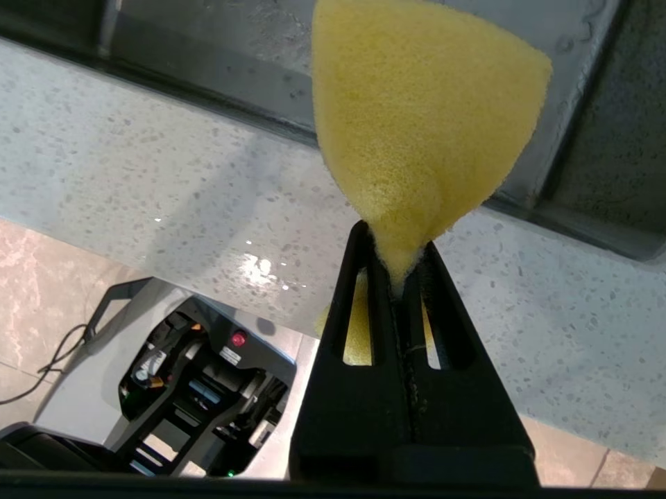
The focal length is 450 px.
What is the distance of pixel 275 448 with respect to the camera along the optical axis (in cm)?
100.9

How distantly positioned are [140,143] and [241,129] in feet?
0.201

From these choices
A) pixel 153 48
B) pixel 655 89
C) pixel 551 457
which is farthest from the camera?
pixel 551 457

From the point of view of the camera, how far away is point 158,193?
263mm

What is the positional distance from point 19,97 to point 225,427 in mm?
943

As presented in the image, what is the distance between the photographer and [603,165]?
34.0cm

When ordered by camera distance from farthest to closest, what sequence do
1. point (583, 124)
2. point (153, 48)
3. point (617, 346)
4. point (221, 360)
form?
point (221, 360) → point (153, 48) → point (583, 124) → point (617, 346)

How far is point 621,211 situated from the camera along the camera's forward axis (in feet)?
0.960

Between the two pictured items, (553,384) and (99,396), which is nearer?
(553,384)

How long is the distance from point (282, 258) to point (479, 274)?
110mm

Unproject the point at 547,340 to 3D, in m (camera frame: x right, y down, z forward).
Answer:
(0.118, 0.050, 0.242)

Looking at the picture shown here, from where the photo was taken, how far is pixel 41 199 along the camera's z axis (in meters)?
0.275

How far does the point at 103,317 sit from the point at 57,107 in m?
0.915

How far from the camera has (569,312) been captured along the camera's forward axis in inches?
9.38

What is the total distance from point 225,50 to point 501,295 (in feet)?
1.280

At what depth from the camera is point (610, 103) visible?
1.197 feet

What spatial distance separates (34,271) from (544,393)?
144.5 cm

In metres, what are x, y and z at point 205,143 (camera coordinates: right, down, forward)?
(-0.072, -0.060, 0.254)

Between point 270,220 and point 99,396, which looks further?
point 99,396

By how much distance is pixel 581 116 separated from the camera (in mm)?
412

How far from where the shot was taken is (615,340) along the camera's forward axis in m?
0.237

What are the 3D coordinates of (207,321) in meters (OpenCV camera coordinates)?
(-0.275, 0.159, 0.995)

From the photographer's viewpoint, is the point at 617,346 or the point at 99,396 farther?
the point at 99,396
